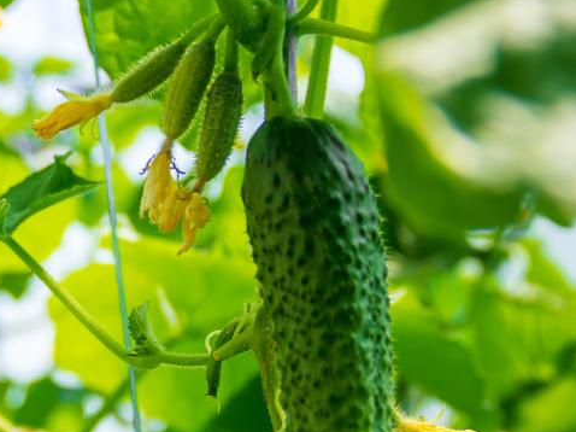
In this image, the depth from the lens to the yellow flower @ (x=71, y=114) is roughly 0.50m.
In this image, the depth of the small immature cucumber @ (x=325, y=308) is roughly 0.45m.
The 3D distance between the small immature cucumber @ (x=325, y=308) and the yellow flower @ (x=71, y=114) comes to 0.10m.
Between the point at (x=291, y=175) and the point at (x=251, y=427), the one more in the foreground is the point at (x=291, y=175).
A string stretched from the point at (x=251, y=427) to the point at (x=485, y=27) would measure 0.43m.
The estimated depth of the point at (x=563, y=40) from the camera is 0.35m.
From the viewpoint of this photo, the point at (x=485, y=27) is 0.35m away.
